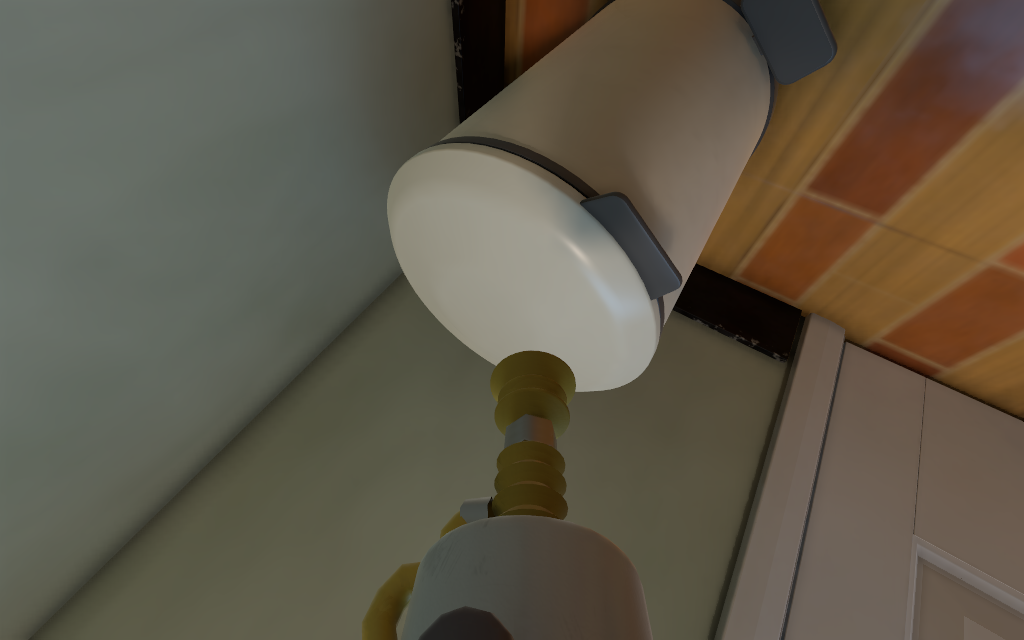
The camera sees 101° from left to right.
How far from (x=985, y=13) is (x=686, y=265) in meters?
0.324

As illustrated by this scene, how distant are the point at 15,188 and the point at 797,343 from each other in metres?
0.793

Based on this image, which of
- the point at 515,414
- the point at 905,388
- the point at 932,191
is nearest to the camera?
the point at 515,414

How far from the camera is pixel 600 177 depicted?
0.259 meters

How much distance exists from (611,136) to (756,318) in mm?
459

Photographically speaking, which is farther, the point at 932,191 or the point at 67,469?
the point at 932,191

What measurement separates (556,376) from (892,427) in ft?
2.134

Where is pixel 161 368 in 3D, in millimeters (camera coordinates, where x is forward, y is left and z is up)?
(380, 316, -44)

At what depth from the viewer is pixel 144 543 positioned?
0.439 metres

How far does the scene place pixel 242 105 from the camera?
33.4cm

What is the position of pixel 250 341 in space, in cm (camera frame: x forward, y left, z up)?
(45.4, 28.1, -2.3)

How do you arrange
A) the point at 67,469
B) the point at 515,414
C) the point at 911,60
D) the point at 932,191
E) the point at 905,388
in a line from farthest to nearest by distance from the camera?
1. the point at 905,388
2. the point at 932,191
3. the point at 911,60
4. the point at 67,469
5. the point at 515,414

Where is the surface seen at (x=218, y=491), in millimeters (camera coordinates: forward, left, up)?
(469, 326, -190)

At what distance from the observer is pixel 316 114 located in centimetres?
39.4

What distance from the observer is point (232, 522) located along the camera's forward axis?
0.453 metres

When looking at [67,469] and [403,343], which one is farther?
[403,343]

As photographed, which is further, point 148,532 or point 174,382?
point 148,532

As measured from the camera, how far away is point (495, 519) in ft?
0.220

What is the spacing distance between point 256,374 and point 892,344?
828mm

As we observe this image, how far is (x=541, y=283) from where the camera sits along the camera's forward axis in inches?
10.74

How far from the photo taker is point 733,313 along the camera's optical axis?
24.24 inches

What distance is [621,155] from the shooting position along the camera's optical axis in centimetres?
27.3

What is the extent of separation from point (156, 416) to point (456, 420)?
0.297 meters
